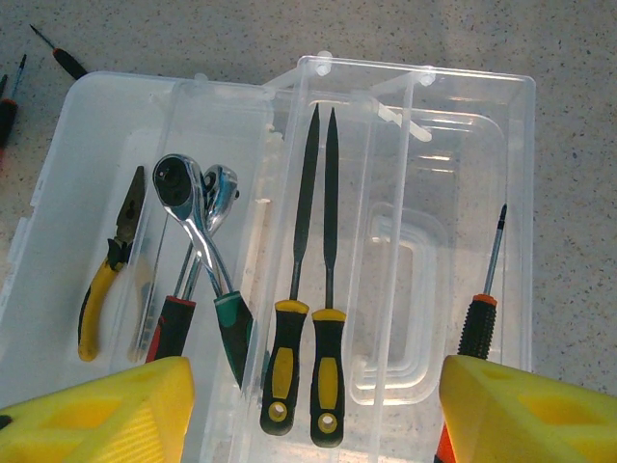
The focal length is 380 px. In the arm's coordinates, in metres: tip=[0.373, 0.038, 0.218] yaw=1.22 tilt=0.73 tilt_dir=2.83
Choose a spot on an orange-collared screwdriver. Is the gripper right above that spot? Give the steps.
Orange-collared screwdriver: at (479, 323)
Going straight down, the gripper lands at: (321, 358)
Offset right in the image: about 0.075 m
Offset up in the image: about 0.016 m
Image right, in the arm's axes = (cos(yaw), sin(yaw)) = (cos(1.22), sin(1.22)) = (0.344, 0.939)
Image up, in the arm's axes = (-sin(yaw), cos(yaw)) = (-0.939, 0.344)
Move = offset right * image right + offset up * image up = 0.075 * (0.344, 0.939) + 0.016 * (-0.939, 0.344) = (0.011, 0.076) m
Goal = tip + move = (0.373, 0.038) + (0.011, 0.076) = (0.384, 0.114) m
Length of the move = sqrt(0.011^2 + 0.076^2) = 0.077 m
Lined up (within 0.02 m)? 0.077 >= 0.02, so no
